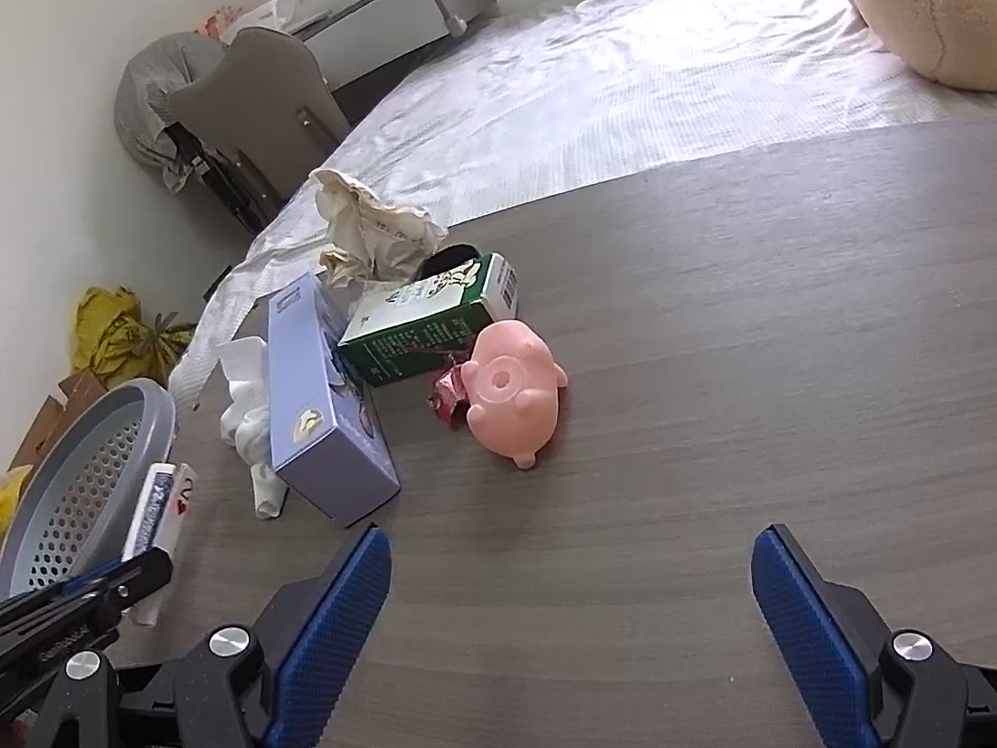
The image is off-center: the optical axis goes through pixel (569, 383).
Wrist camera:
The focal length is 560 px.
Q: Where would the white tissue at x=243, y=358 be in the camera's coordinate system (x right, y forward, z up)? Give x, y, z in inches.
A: -6.9, 10.4, 0.5
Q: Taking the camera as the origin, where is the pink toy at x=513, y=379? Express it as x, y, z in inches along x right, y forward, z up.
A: -0.8, 7.5, 0.0
